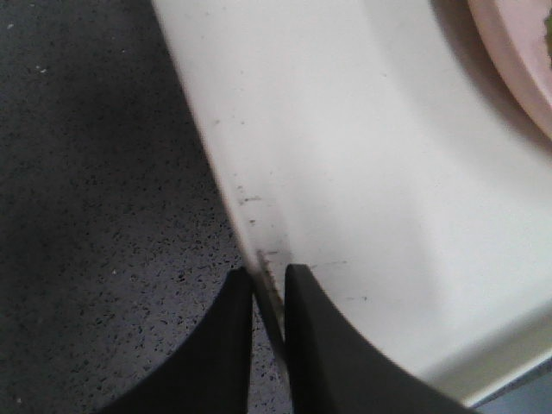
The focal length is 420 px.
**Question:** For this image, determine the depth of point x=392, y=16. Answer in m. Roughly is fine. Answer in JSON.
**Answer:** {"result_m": 0.15}

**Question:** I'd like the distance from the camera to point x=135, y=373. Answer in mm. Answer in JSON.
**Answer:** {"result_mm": 232}

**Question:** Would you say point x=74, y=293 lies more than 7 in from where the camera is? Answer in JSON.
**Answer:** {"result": true}

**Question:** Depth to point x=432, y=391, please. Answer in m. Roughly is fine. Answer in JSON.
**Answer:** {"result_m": 0.06}

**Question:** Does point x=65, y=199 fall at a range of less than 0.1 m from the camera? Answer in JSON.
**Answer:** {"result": false}

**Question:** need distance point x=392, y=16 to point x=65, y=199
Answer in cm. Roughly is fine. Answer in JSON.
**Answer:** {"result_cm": 20}

